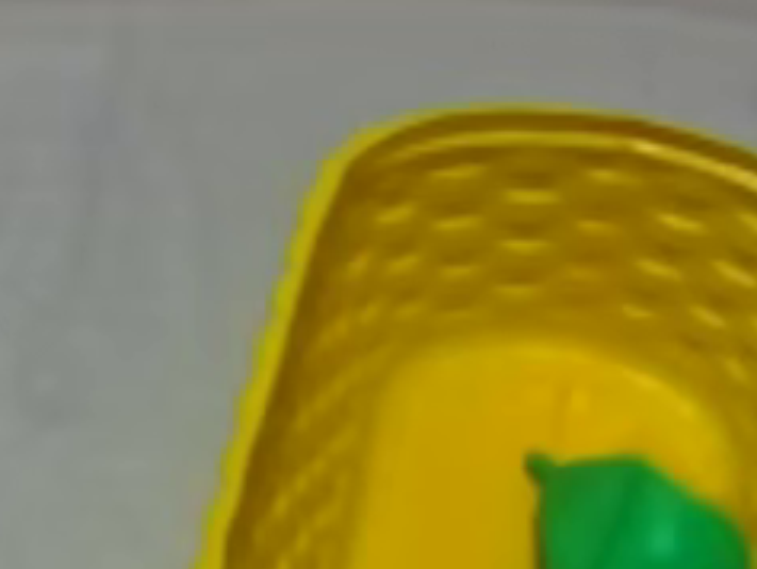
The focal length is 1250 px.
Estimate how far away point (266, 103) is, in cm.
50.1
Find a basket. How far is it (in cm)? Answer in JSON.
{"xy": [266, 461], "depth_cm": 31.7}
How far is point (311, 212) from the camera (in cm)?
32.8
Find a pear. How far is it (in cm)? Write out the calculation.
Pixel: (640, 564)
Opposite edges: (538, 565), (749, 565)
Apparent size = 749 − 538 = 211 px
True size ≈ 6.1 cm
Distance = focal length × true size / apparent size = 1250 × 6.1 / 211 = 36.1 cm
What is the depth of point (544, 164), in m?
0.368
